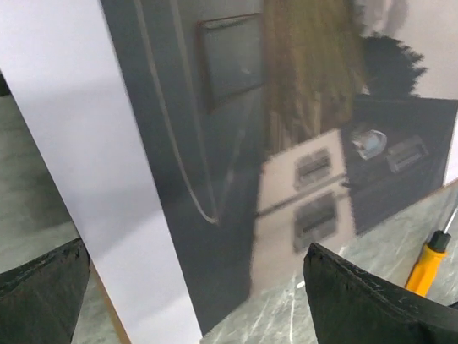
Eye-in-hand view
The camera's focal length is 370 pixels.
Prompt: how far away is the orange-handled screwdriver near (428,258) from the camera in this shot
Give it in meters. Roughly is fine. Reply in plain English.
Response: The orange-handled screwdriver near (428,258) has a depth from the camera of 0.32 m.

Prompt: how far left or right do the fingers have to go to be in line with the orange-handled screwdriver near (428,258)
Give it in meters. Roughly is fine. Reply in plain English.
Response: The lateral shift required before the jaws line up with the orange-handled screwdriver near (428,258) is 0.20 m to the right.

